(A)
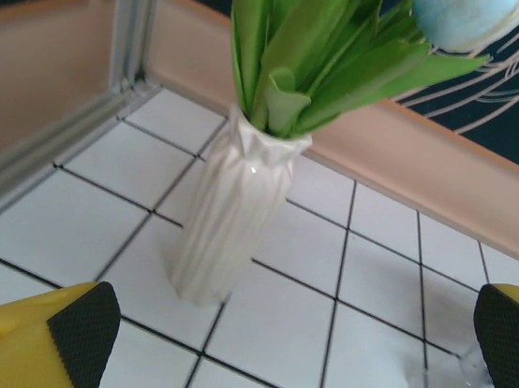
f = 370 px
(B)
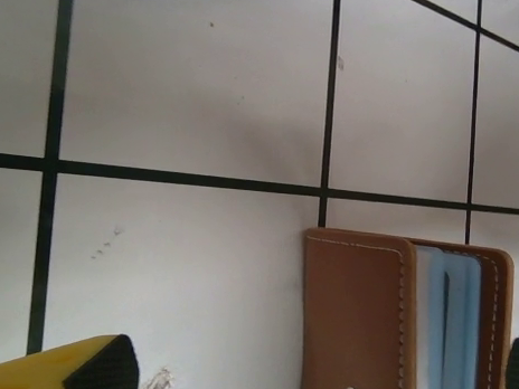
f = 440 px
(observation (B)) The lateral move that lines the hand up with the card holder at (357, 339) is 13 millimetres to the right.
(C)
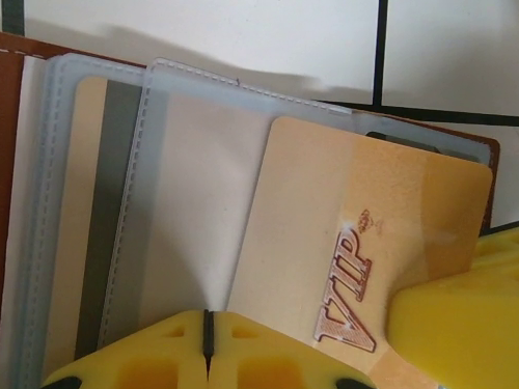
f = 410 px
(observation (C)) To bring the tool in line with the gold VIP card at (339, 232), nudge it right.
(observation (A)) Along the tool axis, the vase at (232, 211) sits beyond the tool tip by 125 millimetres.
